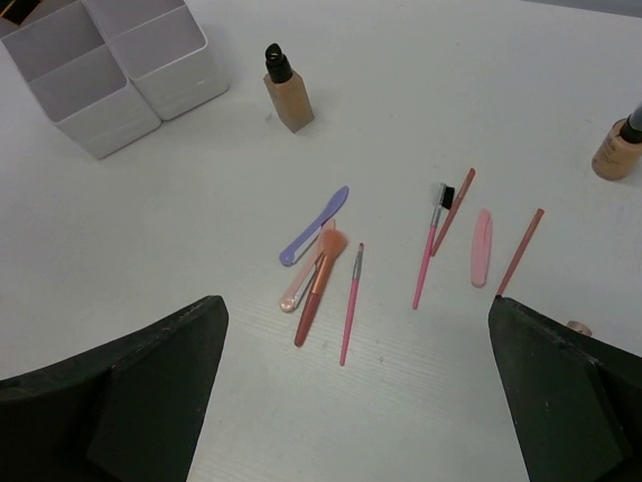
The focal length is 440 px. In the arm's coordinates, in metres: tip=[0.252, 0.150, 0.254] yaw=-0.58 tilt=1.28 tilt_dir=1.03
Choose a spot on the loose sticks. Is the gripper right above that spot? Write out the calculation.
Loose sticks: at (319, 285)
Spot straight below the gripper: (393, 388)
Offset right in the image ≈ -0.066 m
Offset up in the image ≈ 0.094 m
Image right, in the arm's axes = (cos(yaw), sin(yaw)) = (cos(-0.58), sin(-0.58)) = (0.836, -0.548)
Image up, in the arm's axes = (-sin(yaw), cos(yaw)) = (0.548, 0.836)
Move = offset right · image right + offset up · image up = -0.066 · (0.836, -0.548) + 0.094 · (0.548, 0.836) = (-0.004, 0.115) m
Target = tip + move = (0.252, 0.150) + (-0.004, 0.115) = (0.248, 0.265) m
Length of the move = √((-0.004)² + 0.115²) = 0.115 m
Lined up (within 0.02 m)? 0.115 ≥ 0.02, so no
